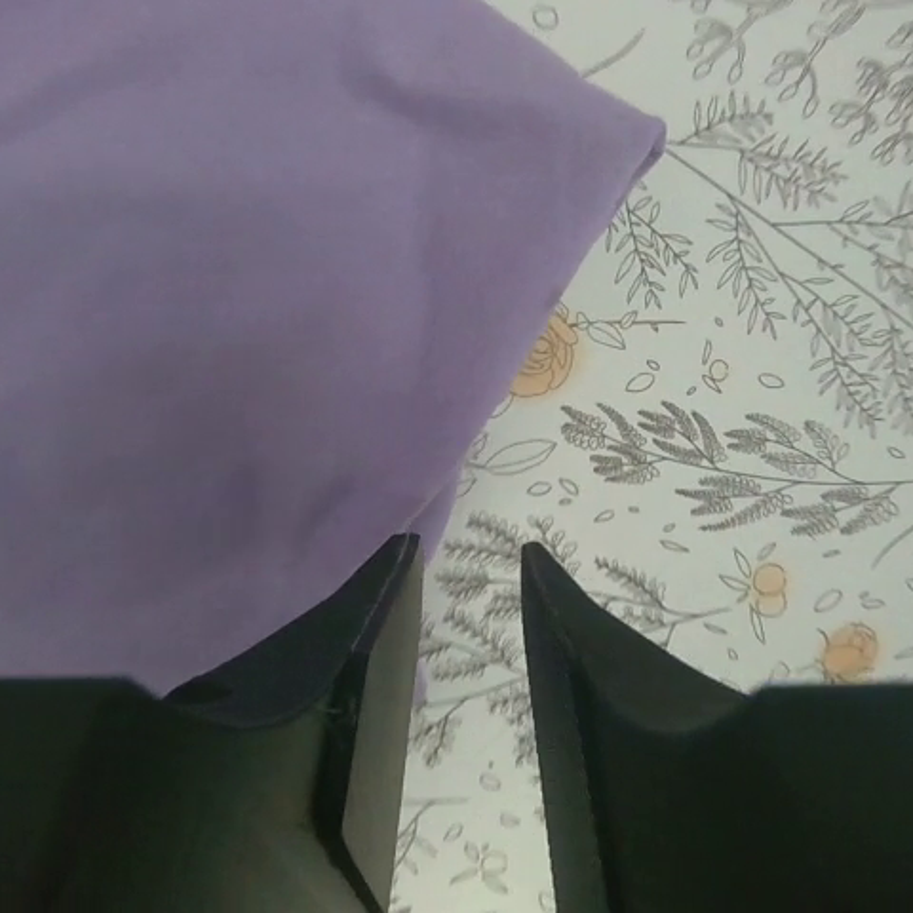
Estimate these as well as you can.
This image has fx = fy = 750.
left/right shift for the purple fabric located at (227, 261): left by 6.5 cm
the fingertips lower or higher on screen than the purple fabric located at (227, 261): lower
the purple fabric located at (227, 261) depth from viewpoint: 19.9 cm
